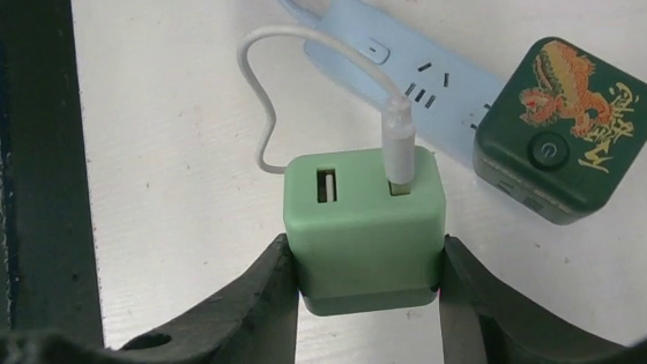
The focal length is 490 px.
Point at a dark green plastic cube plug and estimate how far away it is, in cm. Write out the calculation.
Pixel: (572, 119)
Opposite edges: (502, 91), (626, 170)
Size in the image = sqrt((626 - 502)**2 + (170 - 91)**2) = 147 px
Physical size ~ 5.5 cm
Depth = focal length * physical size / size in the image = 490 * 5.5 / 147 = 18.3 cm
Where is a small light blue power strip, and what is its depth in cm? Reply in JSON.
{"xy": [453, 90], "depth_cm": 25.8}
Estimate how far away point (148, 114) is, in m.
0.317
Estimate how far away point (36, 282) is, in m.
0.311
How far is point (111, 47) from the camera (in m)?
0.331
